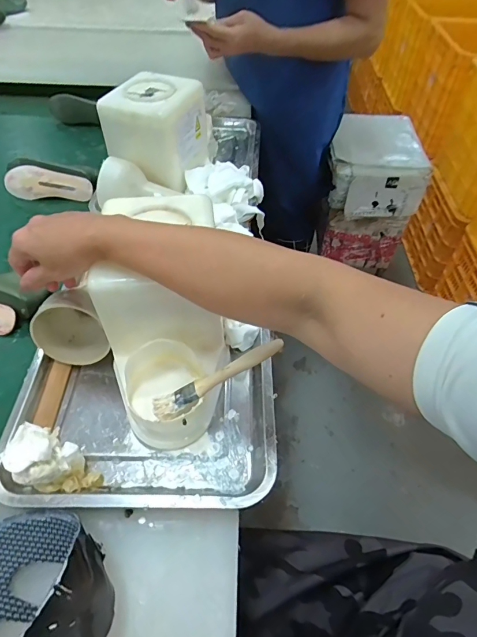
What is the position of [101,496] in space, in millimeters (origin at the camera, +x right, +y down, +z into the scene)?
(-135, 175, 381)

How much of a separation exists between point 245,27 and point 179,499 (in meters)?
0.81

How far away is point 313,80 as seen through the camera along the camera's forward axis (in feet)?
2.93

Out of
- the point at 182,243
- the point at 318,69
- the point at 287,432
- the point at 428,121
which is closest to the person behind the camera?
the point at 182,243

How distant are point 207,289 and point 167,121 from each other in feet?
1.29

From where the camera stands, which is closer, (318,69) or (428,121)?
(318,69)

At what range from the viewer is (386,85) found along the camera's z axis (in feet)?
6.71

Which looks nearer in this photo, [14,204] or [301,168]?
[14,204]

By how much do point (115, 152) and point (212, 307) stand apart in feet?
1.49

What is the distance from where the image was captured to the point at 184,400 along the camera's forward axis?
39.4cm

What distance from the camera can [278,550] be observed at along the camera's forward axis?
0.50 metres

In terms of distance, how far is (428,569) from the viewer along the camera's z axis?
417 millimetres

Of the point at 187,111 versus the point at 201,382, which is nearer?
the point at 201,382

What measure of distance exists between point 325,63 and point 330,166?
0.896 feet

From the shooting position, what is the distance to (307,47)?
784mm

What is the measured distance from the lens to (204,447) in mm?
427

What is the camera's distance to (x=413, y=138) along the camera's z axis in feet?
3.64

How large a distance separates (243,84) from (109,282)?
0.79 metres

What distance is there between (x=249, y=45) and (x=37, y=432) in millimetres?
766

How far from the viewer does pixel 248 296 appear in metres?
0.32

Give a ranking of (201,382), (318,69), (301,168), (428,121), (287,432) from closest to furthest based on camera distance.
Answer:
(201,382) → (318,69) → (301,168) → (287,432) → (428,121)

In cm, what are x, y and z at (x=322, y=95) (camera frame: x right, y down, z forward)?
(20.4, -54.2, 93.8)

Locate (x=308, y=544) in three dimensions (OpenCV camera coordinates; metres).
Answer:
(0.089, 0.289, 0.495)
